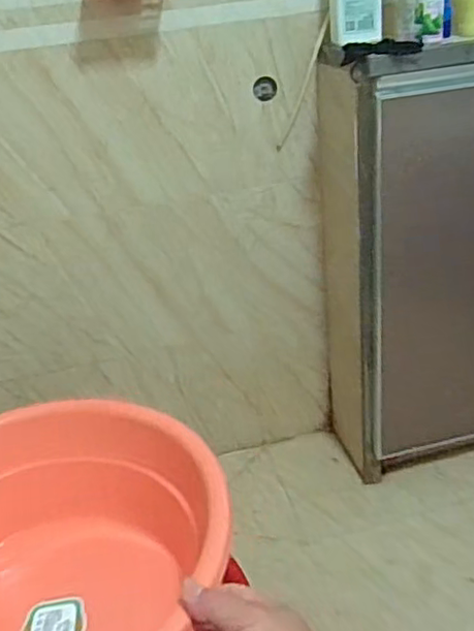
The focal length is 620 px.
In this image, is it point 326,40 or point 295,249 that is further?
point 295,249

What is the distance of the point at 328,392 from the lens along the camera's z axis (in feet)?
4.444

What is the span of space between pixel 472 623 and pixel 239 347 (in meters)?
0.556

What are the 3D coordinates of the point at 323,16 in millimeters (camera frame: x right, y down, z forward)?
(147, -499, 974)

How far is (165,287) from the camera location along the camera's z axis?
1.161 m

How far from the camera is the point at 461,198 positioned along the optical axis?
5.146ft

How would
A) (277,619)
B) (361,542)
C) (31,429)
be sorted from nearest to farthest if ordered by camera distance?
(277,619), (31,429), (361,542)

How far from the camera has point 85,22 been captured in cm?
89.3

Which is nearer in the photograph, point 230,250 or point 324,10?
point 324,10

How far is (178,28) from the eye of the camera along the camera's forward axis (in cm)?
93.5

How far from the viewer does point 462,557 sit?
1141 millimetres

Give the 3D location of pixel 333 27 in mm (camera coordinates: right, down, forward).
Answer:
(161, -476, 970)

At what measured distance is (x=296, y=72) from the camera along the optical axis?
1.018m

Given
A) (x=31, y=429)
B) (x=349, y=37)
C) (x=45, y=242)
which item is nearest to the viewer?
(x=31, y=429)

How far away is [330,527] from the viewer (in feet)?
3.914

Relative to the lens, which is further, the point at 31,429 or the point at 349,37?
the point at 349,37

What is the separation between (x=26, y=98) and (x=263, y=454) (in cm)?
83.6

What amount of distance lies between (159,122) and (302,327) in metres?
0.501

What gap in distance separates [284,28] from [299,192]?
0.972 feet

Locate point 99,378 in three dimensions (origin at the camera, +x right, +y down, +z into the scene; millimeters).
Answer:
(-263, 114, 1212)

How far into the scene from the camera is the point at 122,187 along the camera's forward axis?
3.465ft

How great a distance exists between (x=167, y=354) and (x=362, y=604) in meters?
0.509

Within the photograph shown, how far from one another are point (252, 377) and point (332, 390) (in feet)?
0.595
